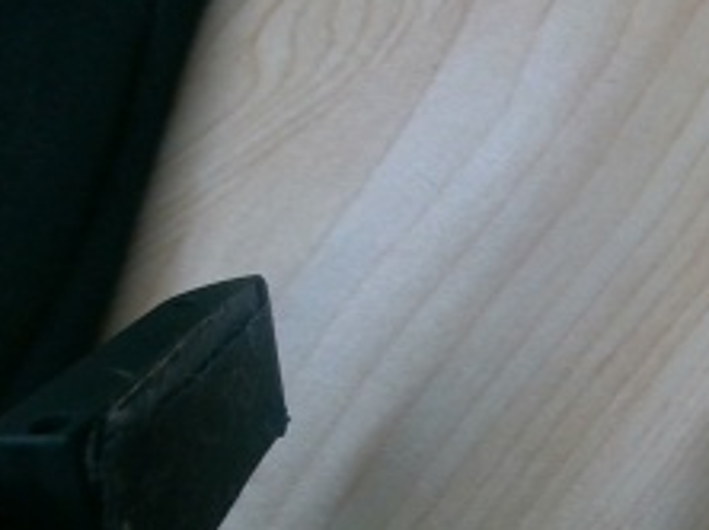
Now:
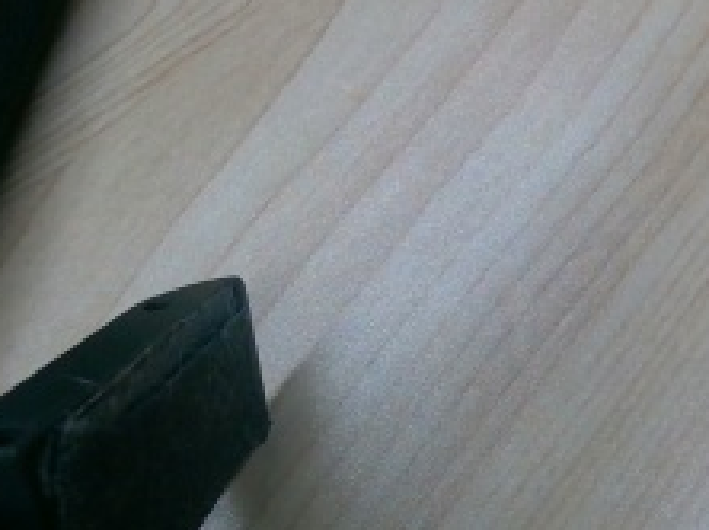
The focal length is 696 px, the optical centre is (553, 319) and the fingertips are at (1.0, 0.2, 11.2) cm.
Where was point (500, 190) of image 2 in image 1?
[557, 285]
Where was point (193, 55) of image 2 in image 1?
[292, 136]
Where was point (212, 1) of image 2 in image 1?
[307, 84]
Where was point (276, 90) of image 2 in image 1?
[367, 174]
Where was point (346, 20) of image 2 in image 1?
[427, 110]
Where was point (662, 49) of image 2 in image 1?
[703, 155]
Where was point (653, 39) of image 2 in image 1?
[695, 145]
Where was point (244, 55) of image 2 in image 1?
[338, 138]
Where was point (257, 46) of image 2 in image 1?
[349, 129]
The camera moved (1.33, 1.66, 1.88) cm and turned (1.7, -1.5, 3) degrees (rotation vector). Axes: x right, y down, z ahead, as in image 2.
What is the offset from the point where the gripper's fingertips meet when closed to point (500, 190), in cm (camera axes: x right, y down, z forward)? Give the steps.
Same point in image 1: (557, 285)
Lens distortion: small
Corrected for the turn = (557, 285) rotated by (-1.7, 1.5, -3) degrees = (574, 305)
Disparity in y = 305 − 190 = 115 px
Pixels from centre = 305 − 319 = -14 px
Depth = (focal length × move down − pixels from centre × move ahead) ÷ disparity = (696 × 1.66 − (-14) × 1.88) ÷ 115 = (1155.36 − (-26.32)) ÷ 115 = 1181.68 ÷ 115 = 10.3 cm
Right of the camera = (x − centre x) × depth ÷ focal length = (500 − 553) × 10.3 ÷ 696 = -0.8 cm
Down from the camera = (y − centre y) × depth ÷ focal length = (190 − 319) × 10.3 ÷ 696 = -1.9 cm
From the fingertips = (right, down, depth) − fingertips = (-0.8, -1.9, 10.3) − (1.0, 0.2, 11.2) = (-1.8, -2.1, -0.9) cm
If I closed now, would that point be between the fingertips? no
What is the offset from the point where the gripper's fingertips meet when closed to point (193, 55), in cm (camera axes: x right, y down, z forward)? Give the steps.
Same point in image 1: (292, 136)
Lens distortion: small
Corrected for the turn = (292, 136) rotated by (-1.7, 1.5, -3) degrees = (306, 173)
Disparity in y = 173 − 55 = 118 px
Pixels from centre = 173 − 319 = -146 px
Depth = (focal length × move down − pixels from centre × move ahead) ÷ disparity = (696 × 1.66 − (-146) × 1.88) ÷ 118 = (1155.36 − (-274.48)) ÷ 118 = 1429.84 ÷ 118 = 12.1 cm
Right of the camera = (x − centre x) × depth ÷ focal length = (193 − 553) × 12.1 ÷ 696 = -6.3 cm
Down from the camera = (y − centre y) × depth ÷ focal length = (55 − 319) × 12.1 ÷ 696 = -4.6 cm
From the fingertips = (right, down, depth) − fingertips = (-6.3, -4.6, 12.1) − (1.0, 0.2, 11.2) = (-7.3, -4.8, 0.9) cm
If I closed now, would that point be between the fingertips? no
